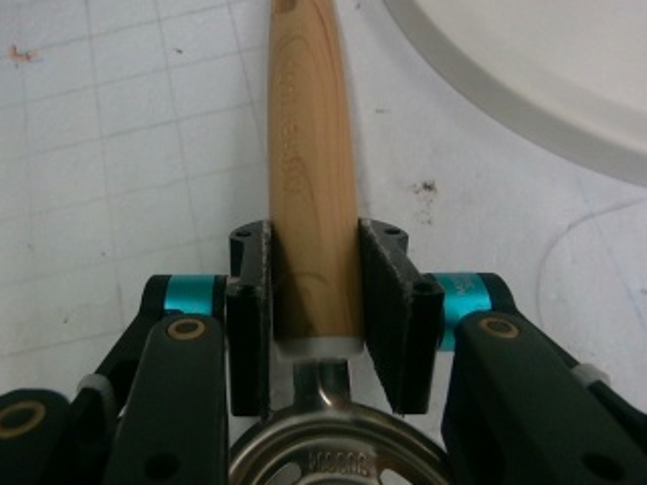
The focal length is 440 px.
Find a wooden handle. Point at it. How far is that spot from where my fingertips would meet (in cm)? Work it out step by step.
Where the fingertips would meet: pixel (303, 267), depth ~ 11.2 cm
Wooden handle: pixel (312, 180), depth ~ 9.3 cm
Forward = object depth - fingertip depth = 9.3 - 11.2 = -1.9 cm
Right of the fingertips ~ 0.0 cm
Down from the fingertips ~ -1.9 cm
Total distance = sqrt(forward**2 + right**2 + down**2) = sqrt((-1.9)**2 + 0.0**2 + (-1.9)**2) = 2.7 cm
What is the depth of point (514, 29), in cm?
12.0
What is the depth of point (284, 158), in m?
0.096
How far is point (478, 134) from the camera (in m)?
0.124
